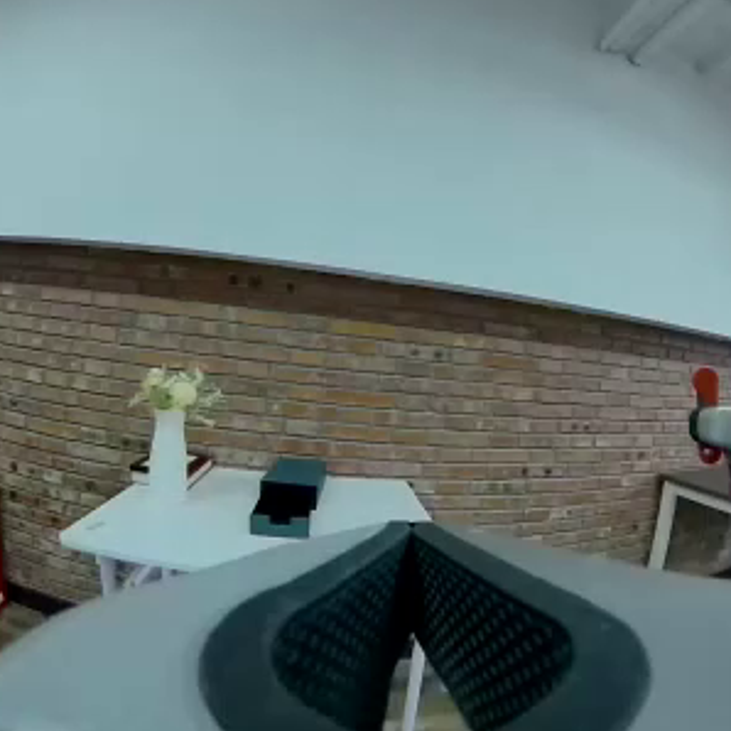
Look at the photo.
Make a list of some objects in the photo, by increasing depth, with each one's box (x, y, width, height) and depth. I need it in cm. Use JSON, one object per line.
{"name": "white vase", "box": [150, 410, 39, 90], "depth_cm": 77.3}
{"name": "black box", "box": [250, 459, 76, 78], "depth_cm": 89.5}

